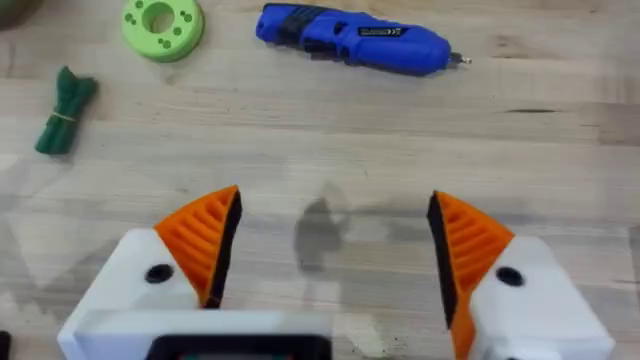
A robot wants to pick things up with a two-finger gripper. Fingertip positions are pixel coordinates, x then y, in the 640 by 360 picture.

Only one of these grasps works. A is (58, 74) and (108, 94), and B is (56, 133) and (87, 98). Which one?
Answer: A

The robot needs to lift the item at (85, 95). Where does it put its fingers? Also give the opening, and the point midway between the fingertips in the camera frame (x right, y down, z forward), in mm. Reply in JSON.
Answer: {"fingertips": [[44, 125], [84, 147]], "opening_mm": 57, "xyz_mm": [-300, -44, 420]}

